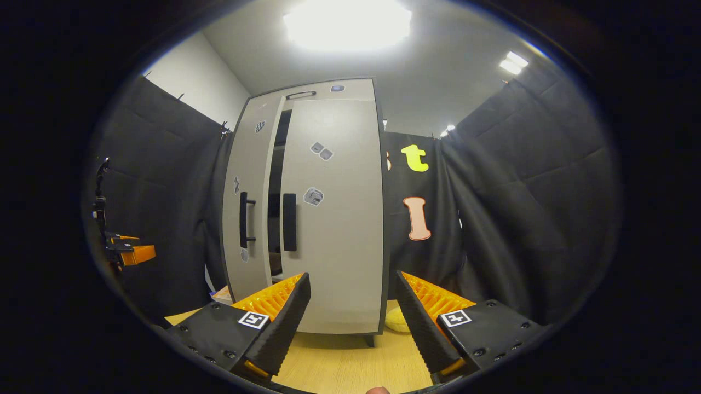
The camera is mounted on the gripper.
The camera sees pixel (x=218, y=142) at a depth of 121.3 cm.
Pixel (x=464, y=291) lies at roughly 79.5 cm from the camera.
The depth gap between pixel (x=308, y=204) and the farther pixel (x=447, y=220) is 65.7 cm.
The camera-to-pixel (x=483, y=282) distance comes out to 68.7 cm.
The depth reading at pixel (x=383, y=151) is 44.3 cm.
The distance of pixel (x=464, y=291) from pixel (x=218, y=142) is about 237.1 cm.
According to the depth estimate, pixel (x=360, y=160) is 43.0 cm from the camera.
